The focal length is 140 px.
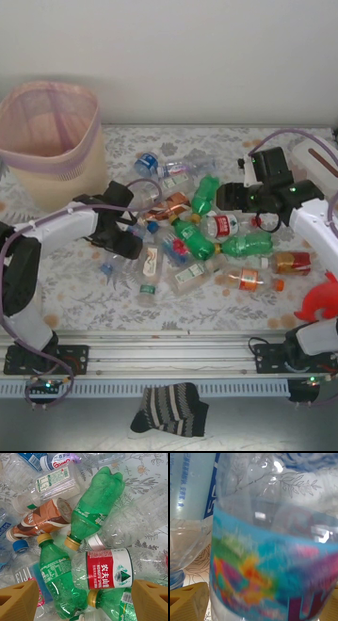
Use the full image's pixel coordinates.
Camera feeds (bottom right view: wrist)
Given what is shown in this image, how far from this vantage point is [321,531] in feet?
0.341

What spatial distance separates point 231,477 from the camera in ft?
0.318

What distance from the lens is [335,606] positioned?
2.61 inches

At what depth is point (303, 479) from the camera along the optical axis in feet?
0.323

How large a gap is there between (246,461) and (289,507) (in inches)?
1.75

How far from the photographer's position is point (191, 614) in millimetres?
73

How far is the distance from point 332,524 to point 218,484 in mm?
91

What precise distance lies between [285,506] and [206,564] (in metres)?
0.079

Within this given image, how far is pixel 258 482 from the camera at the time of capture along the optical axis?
98 millimetres

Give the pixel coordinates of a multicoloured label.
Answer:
[284, 568]

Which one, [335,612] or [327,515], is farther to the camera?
[327,515]

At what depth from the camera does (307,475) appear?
0.098m

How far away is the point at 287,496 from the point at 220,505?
4.8 centimetres

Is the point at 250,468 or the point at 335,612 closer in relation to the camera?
the point at 335,612

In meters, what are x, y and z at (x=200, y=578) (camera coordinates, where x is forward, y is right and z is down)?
(0.118, -0.046, 0.036)

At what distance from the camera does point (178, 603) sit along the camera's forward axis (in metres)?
0.066

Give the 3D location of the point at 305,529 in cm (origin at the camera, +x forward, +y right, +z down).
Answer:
(10.3, 3.9, -0.5)
